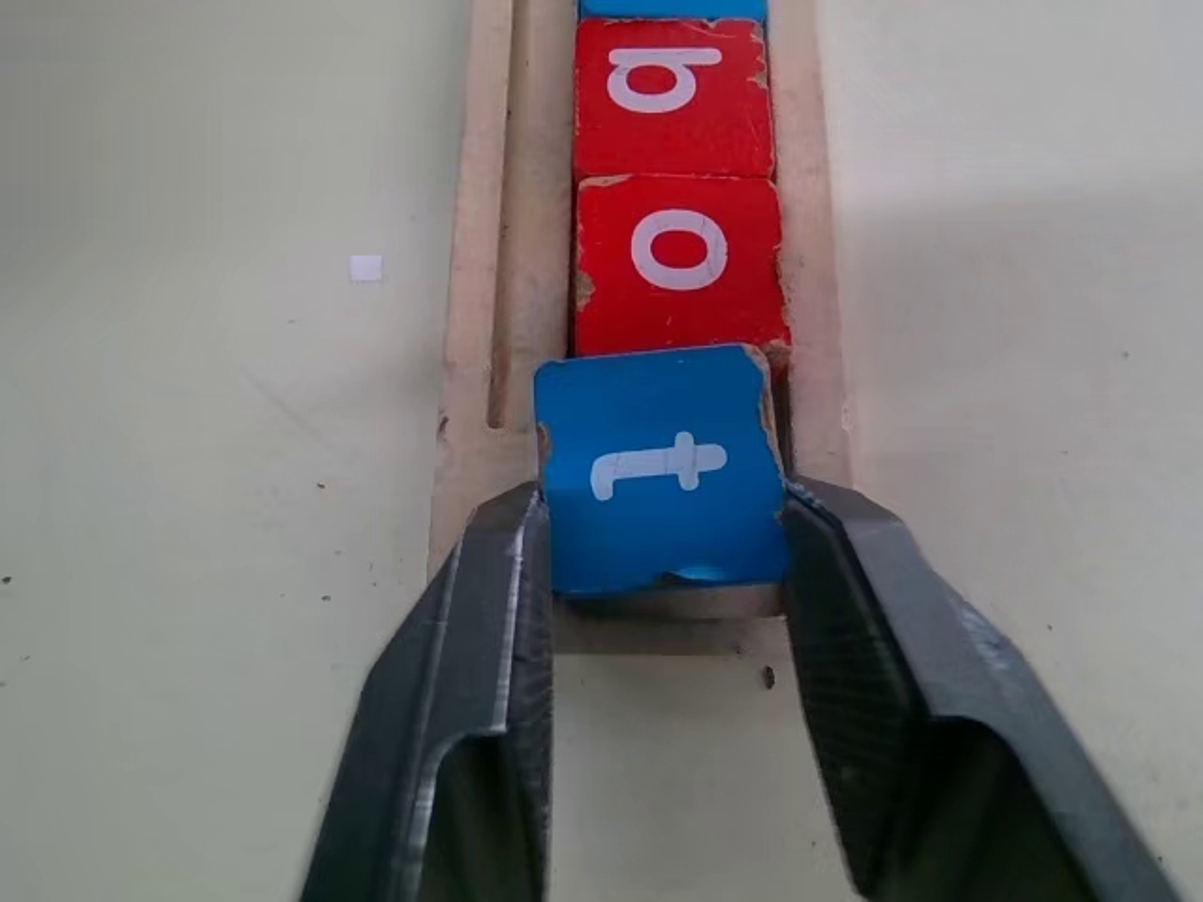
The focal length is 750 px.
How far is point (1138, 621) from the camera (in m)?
0.113
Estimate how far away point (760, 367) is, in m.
0.098
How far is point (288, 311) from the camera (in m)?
0.123
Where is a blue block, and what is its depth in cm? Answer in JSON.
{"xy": [662, 468], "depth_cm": 9.6}
